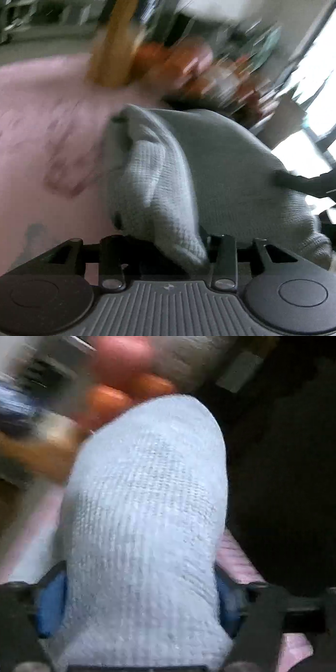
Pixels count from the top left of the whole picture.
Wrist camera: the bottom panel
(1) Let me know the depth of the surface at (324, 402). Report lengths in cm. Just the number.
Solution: 25.3
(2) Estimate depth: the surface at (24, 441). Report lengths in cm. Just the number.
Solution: 41.0
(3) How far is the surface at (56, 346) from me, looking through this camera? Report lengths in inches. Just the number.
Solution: 78.0
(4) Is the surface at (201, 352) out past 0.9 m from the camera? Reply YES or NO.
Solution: NO
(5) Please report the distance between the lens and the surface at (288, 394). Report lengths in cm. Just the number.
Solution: 28.9
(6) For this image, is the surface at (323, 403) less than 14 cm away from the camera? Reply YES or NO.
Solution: NO
